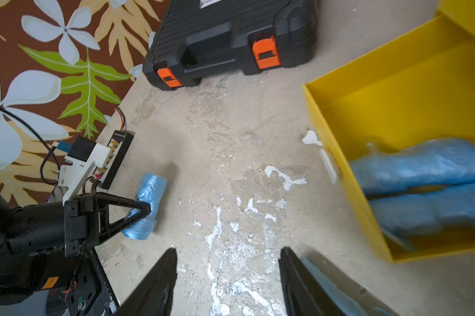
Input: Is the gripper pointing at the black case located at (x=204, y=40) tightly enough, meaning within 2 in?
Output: nope
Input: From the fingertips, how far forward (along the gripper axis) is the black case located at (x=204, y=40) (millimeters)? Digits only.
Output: 344
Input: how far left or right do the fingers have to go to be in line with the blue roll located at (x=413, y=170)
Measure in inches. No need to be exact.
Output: right: 7
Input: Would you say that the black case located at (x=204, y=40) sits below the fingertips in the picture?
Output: nope
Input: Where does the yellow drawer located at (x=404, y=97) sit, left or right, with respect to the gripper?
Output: right
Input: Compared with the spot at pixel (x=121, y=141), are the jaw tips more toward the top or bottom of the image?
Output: bottom
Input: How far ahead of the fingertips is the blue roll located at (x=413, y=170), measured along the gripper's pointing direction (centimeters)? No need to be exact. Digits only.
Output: 8
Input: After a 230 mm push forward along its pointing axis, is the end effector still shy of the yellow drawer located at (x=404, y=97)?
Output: nope
